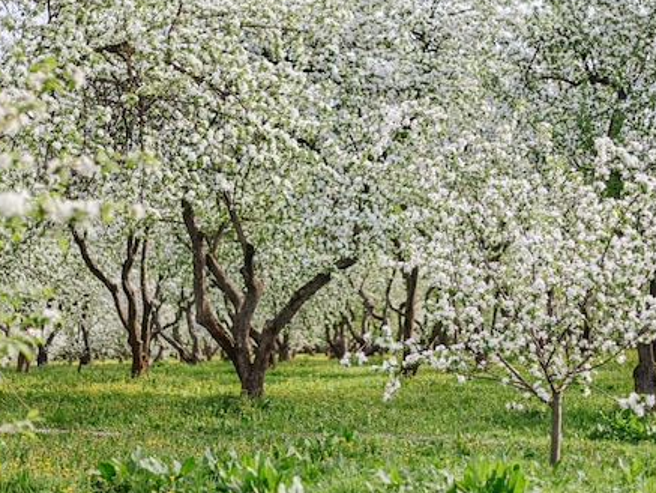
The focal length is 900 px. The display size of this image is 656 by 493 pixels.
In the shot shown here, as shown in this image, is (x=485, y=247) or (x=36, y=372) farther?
(x=36, y=372)

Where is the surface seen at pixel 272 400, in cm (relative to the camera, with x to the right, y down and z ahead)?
(-133, 371, 2201)

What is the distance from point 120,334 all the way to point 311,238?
4602cm

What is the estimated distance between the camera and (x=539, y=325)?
452 inches

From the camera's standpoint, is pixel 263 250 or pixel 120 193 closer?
pixel 120 193

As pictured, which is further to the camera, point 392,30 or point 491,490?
point 392,30

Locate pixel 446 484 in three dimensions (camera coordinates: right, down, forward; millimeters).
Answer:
(1270, 2545, 9677)

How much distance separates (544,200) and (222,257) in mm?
19046

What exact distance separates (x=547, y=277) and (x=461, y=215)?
1482mm

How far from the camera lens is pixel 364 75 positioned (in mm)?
21716

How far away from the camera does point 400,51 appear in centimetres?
2268

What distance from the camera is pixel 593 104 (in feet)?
68.5

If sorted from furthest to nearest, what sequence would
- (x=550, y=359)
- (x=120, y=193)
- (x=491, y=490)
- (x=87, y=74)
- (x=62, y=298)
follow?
(x=62, y=298) > (x=120, y=193) > (x=87, y=74) > (x=550, y=359) > (x=491, y=490)

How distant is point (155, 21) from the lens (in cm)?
1599

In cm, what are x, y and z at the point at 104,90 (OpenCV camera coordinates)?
(-412, -287, 1684)

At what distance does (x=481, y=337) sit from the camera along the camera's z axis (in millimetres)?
11454

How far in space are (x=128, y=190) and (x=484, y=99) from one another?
1156cm

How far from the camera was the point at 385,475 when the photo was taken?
9686 millimetres

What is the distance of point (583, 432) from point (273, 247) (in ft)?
30.2

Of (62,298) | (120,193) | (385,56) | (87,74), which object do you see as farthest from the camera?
(62,298)

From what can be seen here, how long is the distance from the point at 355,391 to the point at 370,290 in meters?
30.0

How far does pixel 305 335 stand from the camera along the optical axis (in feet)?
168

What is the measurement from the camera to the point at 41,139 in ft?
47.1
